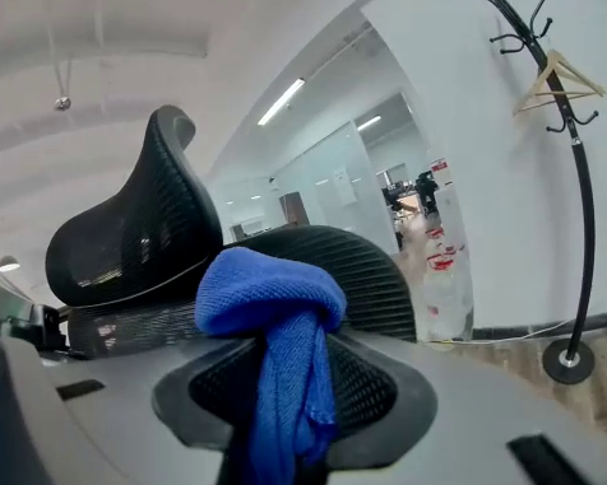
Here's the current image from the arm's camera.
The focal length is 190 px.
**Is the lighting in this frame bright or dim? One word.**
Bright

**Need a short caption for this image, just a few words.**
Blue cloth and office chairs

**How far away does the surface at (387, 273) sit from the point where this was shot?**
roughly 0.108 m

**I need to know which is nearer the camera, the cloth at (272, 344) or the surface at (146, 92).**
the cloth at (272, 344)

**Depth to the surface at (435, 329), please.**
roughly 1.096 m

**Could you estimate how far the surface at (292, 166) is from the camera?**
roughly 3.996 m

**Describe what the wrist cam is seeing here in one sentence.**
A blue cloth hangs in front of black mesh office chairs in a white-walled office, with glass partitions behind and a black coat stand on the right.

